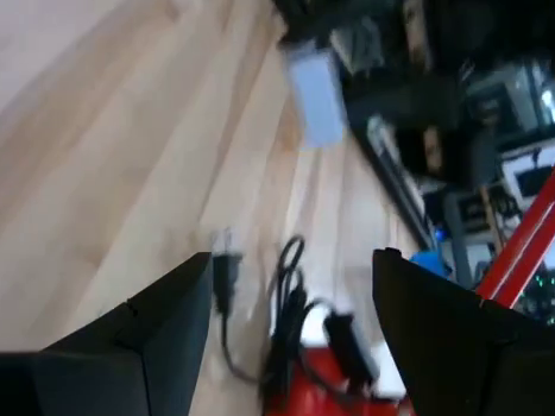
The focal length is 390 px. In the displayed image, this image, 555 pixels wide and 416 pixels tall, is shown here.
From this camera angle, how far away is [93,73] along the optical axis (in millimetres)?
215

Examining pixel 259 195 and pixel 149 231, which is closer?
pixel 149 231

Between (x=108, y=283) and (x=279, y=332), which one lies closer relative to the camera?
(x=108, y=283)

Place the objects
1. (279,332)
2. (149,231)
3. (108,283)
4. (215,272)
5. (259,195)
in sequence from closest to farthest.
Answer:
(108,283) → (149,231) → (215,272) → (279,332) → (259,195)

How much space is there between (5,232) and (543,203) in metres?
0.309

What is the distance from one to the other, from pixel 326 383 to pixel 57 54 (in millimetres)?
263

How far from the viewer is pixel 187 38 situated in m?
0.300

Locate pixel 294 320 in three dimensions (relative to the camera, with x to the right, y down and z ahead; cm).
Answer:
(1.1, 7.8, 27.1)

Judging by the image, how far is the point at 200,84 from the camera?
29.9 cm

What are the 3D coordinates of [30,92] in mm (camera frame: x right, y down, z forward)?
(-119, -56, 181)

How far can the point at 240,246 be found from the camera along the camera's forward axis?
0.943 ft

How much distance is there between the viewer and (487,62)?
0.666 feet

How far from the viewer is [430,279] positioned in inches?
3.39

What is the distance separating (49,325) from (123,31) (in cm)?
18.3

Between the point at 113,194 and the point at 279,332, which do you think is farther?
the point at 279,332

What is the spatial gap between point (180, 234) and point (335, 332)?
0.470 ft

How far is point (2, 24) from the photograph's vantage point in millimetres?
178

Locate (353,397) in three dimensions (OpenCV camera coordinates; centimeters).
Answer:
(5.5, 13.9, 28.4)

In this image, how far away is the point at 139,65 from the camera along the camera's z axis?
0.813ft

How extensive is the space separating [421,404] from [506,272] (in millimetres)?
217

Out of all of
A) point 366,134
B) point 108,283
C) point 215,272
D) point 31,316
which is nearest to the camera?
point 31,316

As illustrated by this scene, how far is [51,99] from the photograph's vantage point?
0.190m

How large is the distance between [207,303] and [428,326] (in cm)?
5.2
